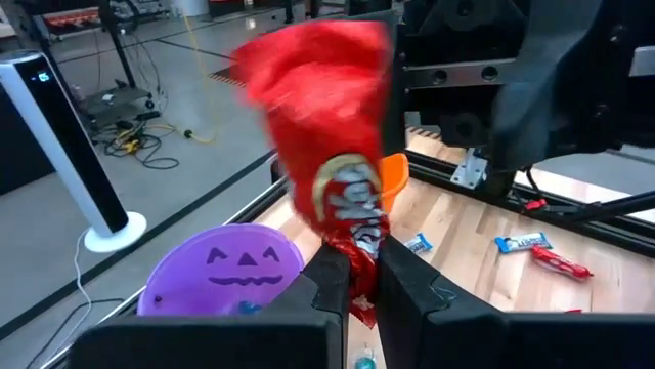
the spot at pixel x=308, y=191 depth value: 88 millimeters
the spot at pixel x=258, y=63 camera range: 84 millimeters
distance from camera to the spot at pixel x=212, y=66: 3847 millimeters
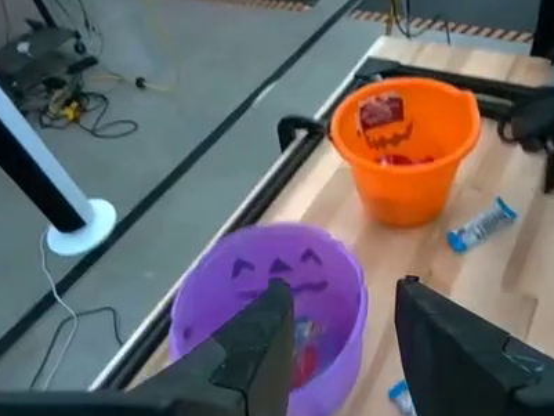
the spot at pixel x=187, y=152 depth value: 2146 millimeters
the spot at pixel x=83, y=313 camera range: 1658 millimeters
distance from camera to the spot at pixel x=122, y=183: 2100 millimeters
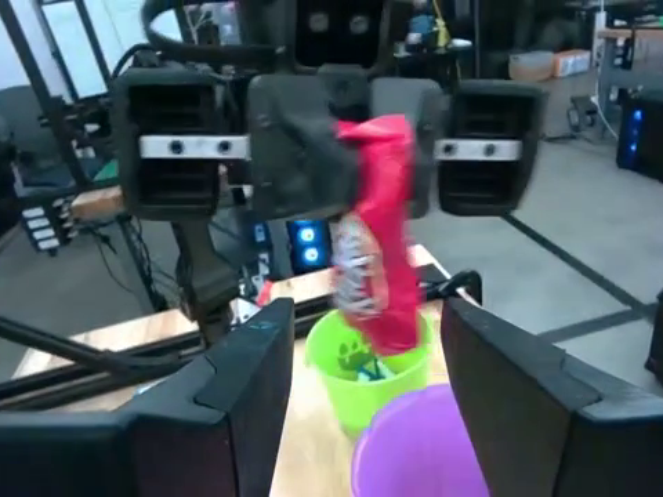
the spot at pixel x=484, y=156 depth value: 203 millimeters
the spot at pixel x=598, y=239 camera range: 2367 millimeters
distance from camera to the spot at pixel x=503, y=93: 194 millimeters
